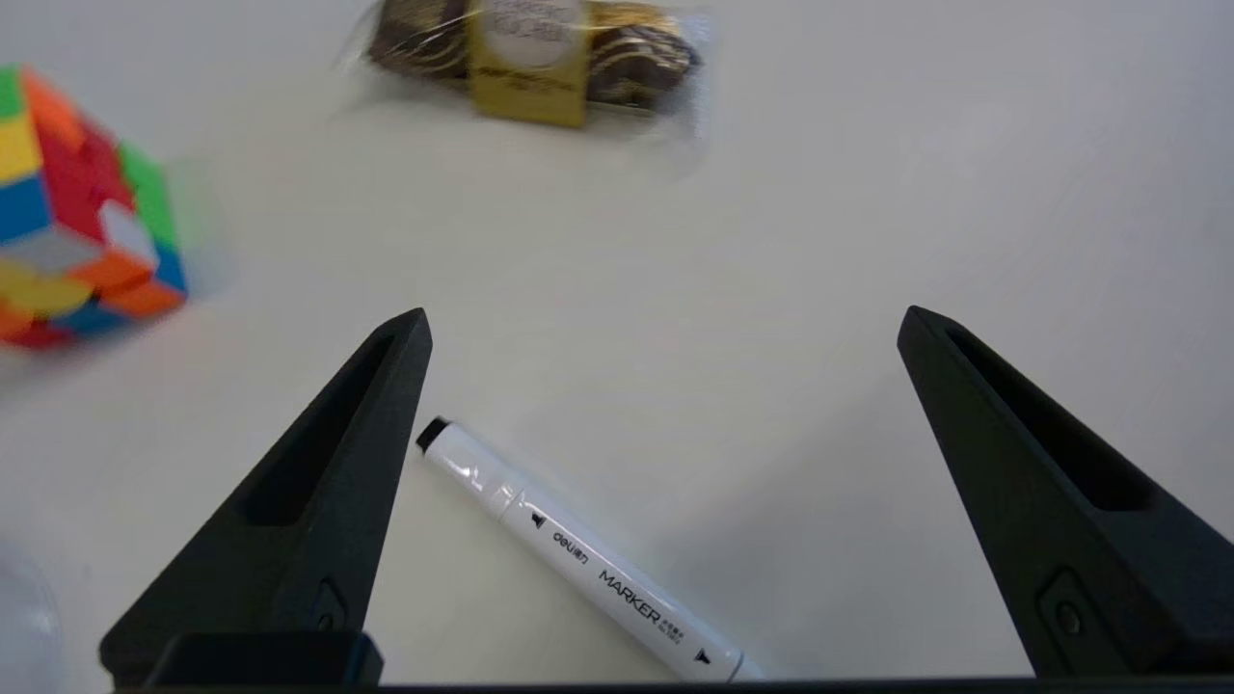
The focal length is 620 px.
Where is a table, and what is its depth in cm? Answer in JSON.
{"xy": [770, 240], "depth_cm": 21.9}
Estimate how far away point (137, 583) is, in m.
0.193
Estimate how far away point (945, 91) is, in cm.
23.4
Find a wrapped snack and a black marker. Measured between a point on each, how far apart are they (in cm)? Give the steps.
Wrapped snack: at (539, 48), depth ≈ 21.2 cm
Black marker: at (578, 558), depth ≈ 18.2 cm
Offset in the image plane ≈ 16.5 cm
Depth offset = 21.2 − 18.2 = 3.0 cm
Straight-line distance = √(offset in the image plane² + depth offset²) = √(16.5² + 3.0²) = 16.8 cm
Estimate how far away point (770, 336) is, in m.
0.210
